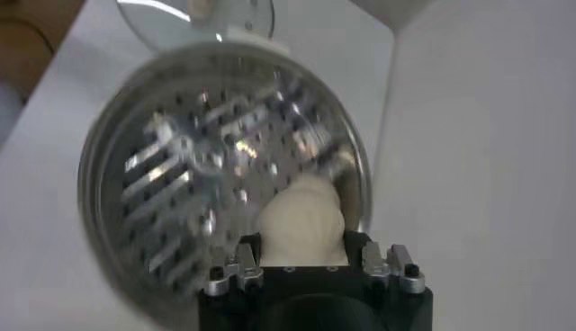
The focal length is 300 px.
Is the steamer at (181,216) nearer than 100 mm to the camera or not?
nope
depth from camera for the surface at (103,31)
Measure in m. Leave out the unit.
0.467
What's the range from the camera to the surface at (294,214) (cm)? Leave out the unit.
22.8
